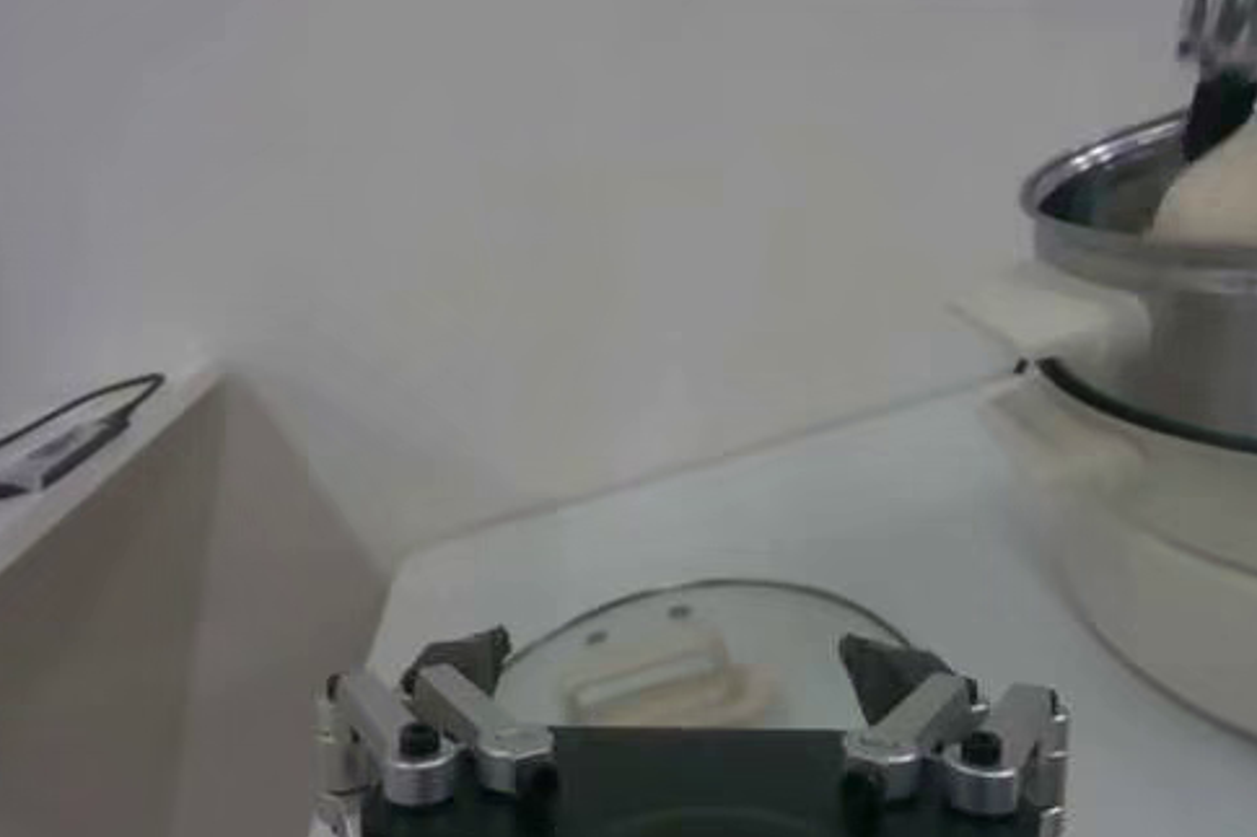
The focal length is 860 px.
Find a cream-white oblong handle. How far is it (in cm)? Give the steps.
Pixel: (1040, 312)
Endpoints: (975, 290), (1142, 347)
Span in pixels = sqrt((1142 - 975)^2 + (347 - 290)^2) = 176 px
Physical span ≈ 7.3 cm
Depth = focal length * physical span / span in pixels = 860 * 7.3 / 176 = 35.7 cm
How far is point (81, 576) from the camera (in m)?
0.734
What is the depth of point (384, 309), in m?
0.661
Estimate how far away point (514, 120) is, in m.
0.612
